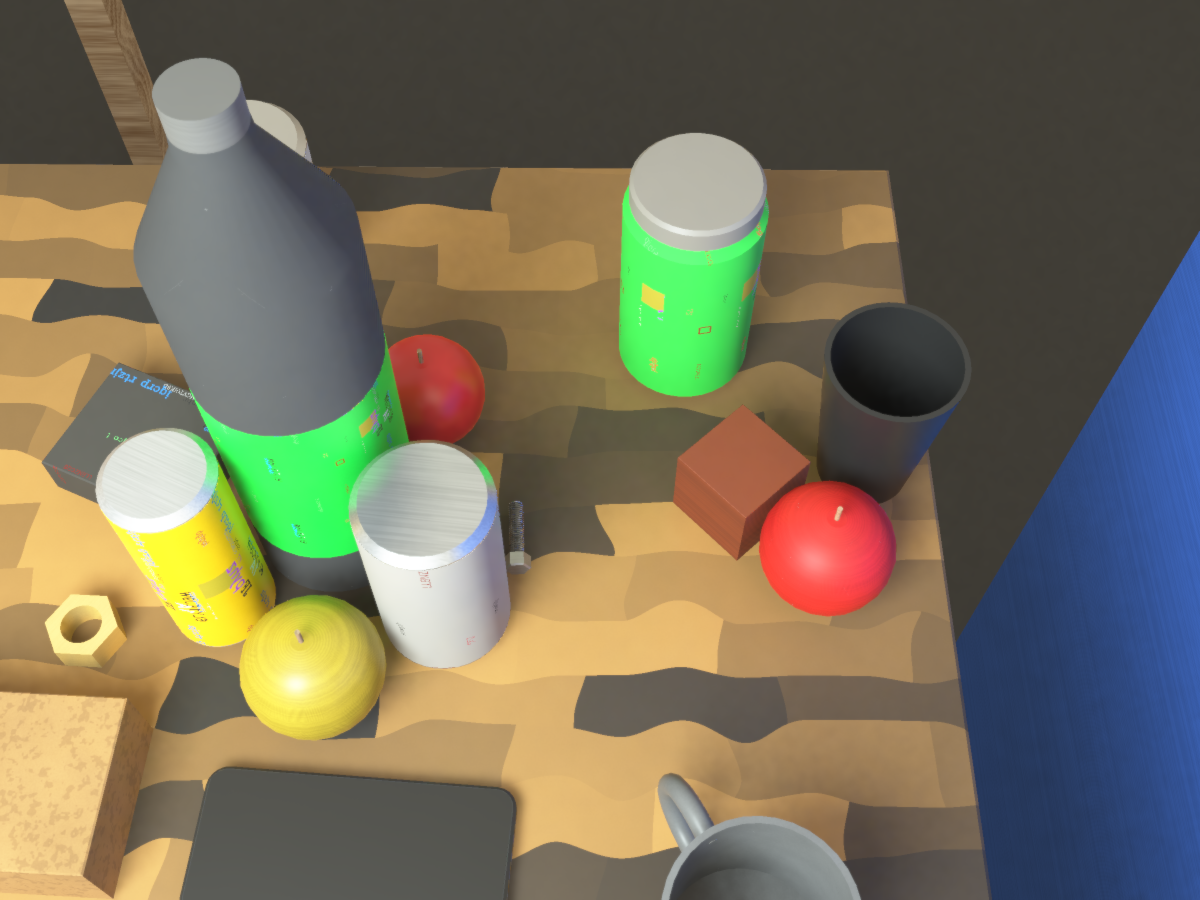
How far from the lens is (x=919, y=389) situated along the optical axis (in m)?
0.705

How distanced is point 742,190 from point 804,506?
0.159 m

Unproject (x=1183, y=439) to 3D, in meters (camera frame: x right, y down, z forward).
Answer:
(0.414, -0.007, 0.946)

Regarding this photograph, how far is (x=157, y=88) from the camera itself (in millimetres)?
458

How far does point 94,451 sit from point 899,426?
0.420 meters

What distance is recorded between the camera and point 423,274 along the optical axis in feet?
2.661

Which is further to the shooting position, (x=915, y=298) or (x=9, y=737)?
(x=915, y=298)

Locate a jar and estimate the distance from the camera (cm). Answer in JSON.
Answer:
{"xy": [690, 262], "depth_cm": 65.8}

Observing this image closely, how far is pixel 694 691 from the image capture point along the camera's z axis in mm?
674

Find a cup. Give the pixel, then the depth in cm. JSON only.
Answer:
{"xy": [887, 380], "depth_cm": 71.6}

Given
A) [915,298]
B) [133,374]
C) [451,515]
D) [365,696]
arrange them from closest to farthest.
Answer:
[451,515] < [365,696] < [133,374] < [915,298]

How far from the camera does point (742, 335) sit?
0.735m

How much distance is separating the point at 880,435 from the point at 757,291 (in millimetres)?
182

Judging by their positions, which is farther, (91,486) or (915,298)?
(915,298)

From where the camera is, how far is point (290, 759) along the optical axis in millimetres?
655

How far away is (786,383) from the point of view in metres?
0.771

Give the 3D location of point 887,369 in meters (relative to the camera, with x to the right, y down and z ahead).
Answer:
(0.153, -0.043, 0.709)

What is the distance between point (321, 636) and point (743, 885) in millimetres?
228

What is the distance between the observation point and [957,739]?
2.171ft
